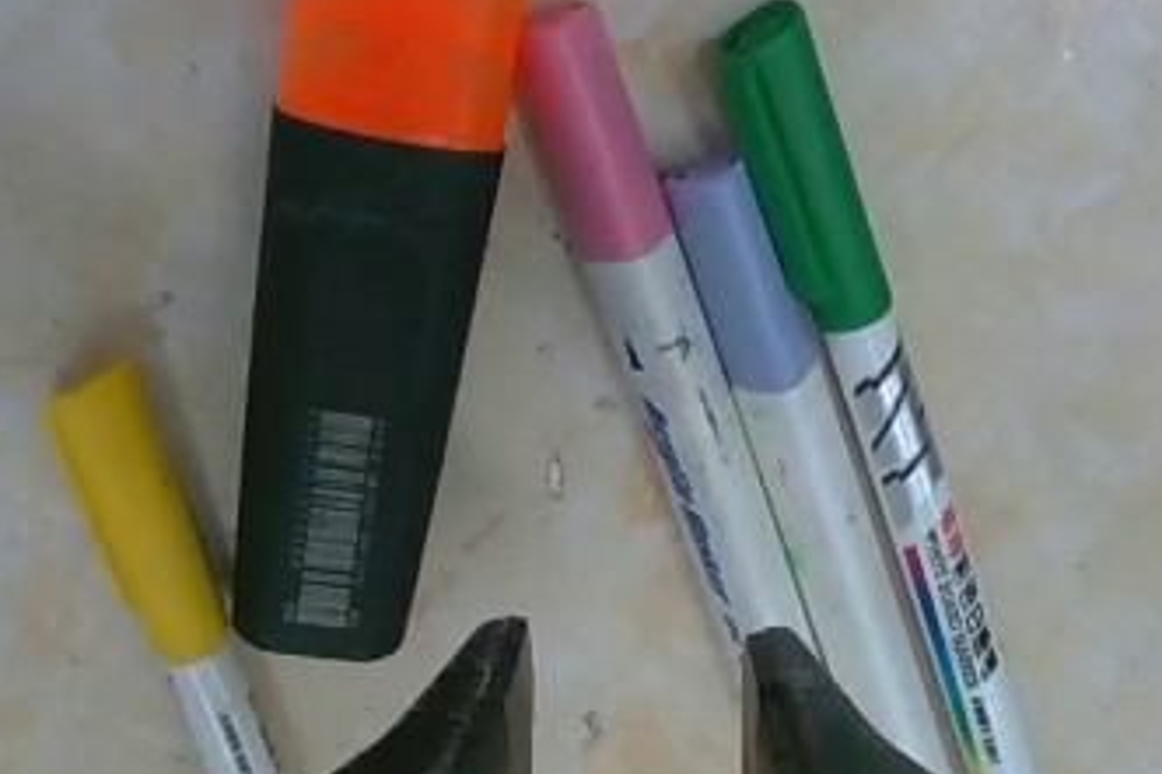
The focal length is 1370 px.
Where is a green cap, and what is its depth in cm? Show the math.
Location: (803, 166)
Opposite edges: (749, 11), (849, 332)
Span in pixels = √((849 − 749)² + (332 − 11)²) = 336 px
Physical span ≈ 4.2 cm
Depth = focal length × physical span ÷ span in pixels = 1370 × 4.2 ÷ 336 = 17.1 cm
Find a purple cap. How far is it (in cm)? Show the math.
Location: (736, 271)
Opposite edges: (701, 158), (782, 389)
Span in pixels = √((782 − 701)² + (389 − 158)²) = 245 px
Physical span ≈ 3.2 cm
Depth = focal length × physical span ÷ span in pixels = 1370 × 3.2 ÷ 245 = 17.9 cm
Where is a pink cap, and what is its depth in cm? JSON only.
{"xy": [593, 131], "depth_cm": 16.7}
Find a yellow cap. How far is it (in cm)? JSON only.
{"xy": [141, 513], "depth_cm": 17.9}
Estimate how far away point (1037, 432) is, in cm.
20.3
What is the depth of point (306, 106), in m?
0.155
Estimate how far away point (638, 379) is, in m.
0.182
